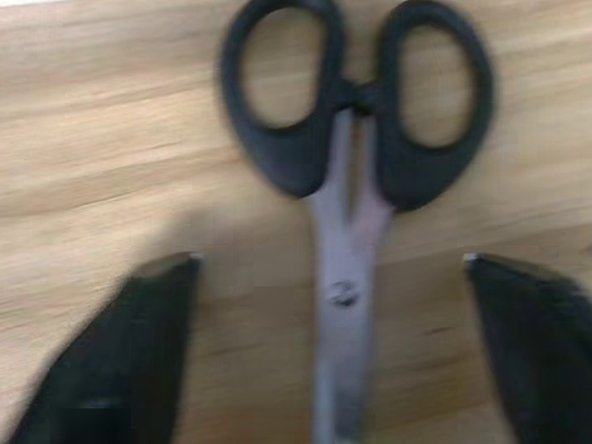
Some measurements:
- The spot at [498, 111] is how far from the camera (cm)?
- 12.2 centimetres.
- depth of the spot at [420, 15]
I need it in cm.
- 11.9 centimetres.
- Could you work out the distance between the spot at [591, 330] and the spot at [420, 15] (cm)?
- 8.1 centimetres.
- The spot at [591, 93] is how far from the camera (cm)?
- 12.6 centimetres.
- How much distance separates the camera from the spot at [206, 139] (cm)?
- 11.6 centimetres.
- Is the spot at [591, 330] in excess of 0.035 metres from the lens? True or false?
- True.
